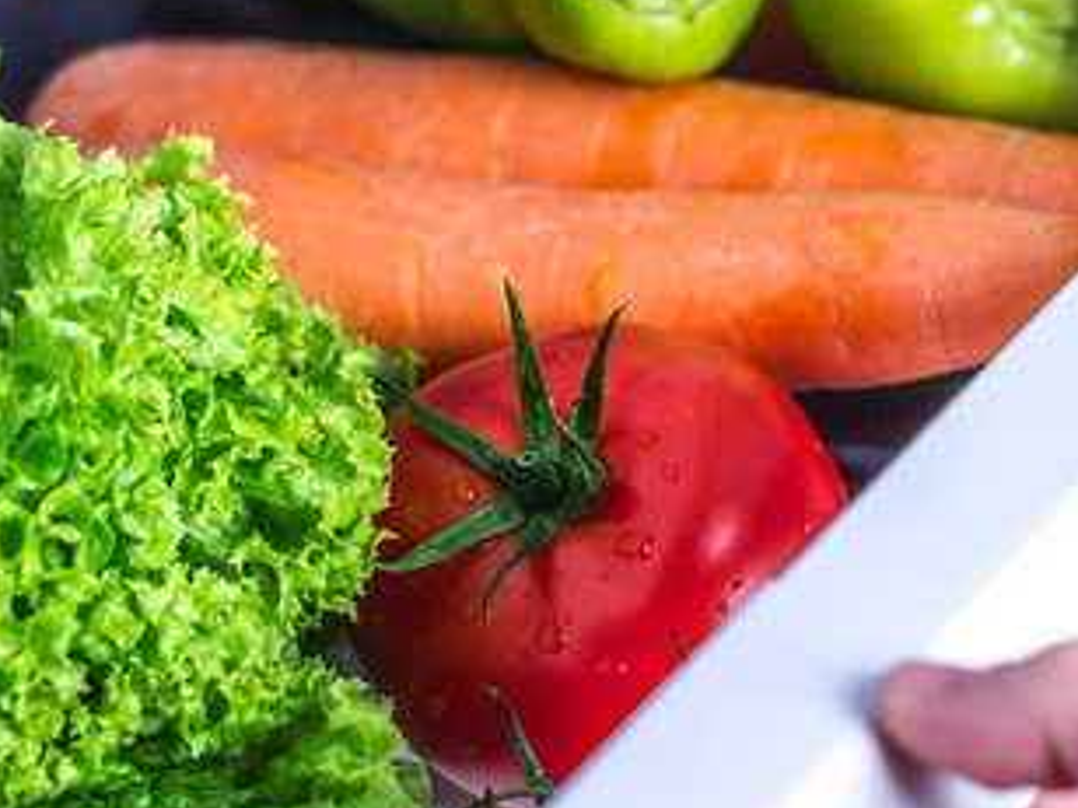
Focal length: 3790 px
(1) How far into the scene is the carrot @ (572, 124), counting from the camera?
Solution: 24.7 inches
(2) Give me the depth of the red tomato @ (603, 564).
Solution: 20.4 inches
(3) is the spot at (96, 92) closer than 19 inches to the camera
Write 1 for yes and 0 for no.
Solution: 0
